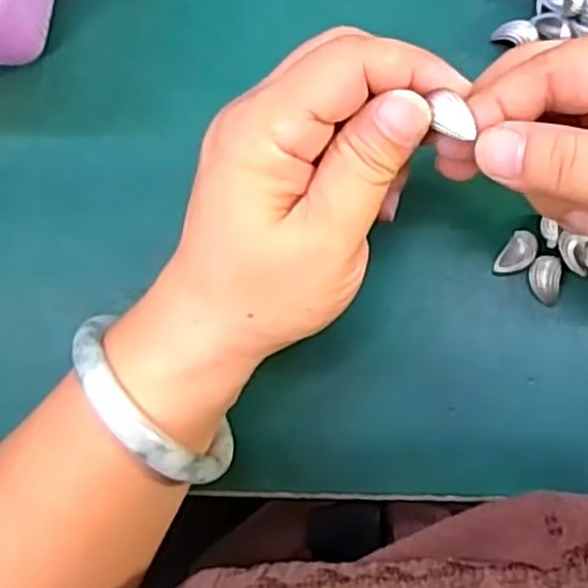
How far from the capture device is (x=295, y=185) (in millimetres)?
219

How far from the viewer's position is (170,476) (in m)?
0.244

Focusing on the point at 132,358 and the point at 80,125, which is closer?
the point at 132,358

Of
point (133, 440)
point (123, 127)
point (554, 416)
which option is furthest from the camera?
point (123, 127)

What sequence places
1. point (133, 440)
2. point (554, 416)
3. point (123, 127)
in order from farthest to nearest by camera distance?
point (123, 127) → point (554, 416) → point (133, 440)

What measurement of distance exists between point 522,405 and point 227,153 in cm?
15.9

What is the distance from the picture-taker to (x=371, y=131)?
0.216 meters

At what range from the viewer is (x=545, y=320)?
11.48 inches

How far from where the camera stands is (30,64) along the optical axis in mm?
352

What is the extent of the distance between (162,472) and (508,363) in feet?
0.457

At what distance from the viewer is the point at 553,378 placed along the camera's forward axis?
29.1cm

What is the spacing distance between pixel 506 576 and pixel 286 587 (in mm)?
63

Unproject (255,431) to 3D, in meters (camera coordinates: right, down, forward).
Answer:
(-0.014, 0.055, 0.314)

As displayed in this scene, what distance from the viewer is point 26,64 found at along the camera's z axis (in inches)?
13.88

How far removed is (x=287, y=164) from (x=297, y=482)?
0.485 feet

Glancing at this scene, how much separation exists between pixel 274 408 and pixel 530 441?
10.4 cm

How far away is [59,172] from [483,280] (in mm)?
194

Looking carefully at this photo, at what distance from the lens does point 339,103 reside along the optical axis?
8.37 inches

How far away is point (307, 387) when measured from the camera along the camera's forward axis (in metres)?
0.313

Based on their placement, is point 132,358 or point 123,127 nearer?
point 132,358

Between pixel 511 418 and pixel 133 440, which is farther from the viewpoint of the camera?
pixel 511 418

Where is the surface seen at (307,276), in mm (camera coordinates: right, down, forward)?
(4, -6, 221)

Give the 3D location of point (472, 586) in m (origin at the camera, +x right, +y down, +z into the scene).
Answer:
(0.050, 0.081, 0.211)
